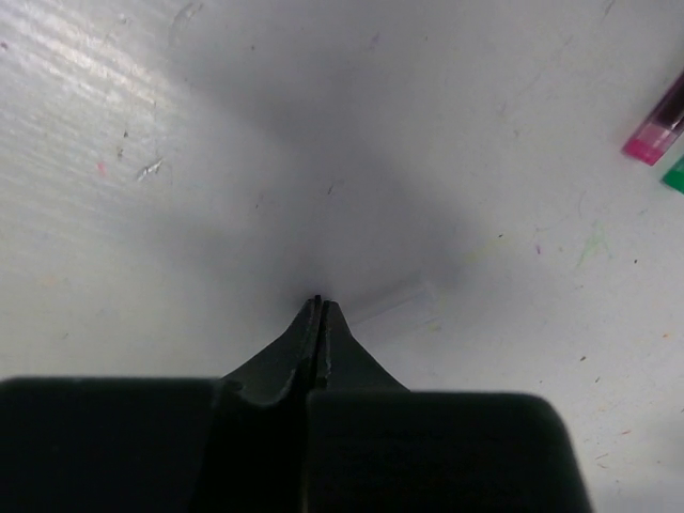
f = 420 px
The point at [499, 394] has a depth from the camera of 0.034 m.
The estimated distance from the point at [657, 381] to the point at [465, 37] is 0.226 m.
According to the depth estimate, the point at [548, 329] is 0.185 m from the camera.
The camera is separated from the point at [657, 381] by 0.230 m.
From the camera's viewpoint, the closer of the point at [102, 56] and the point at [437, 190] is the point at [102, 56].
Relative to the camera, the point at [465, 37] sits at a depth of 0.107 m.
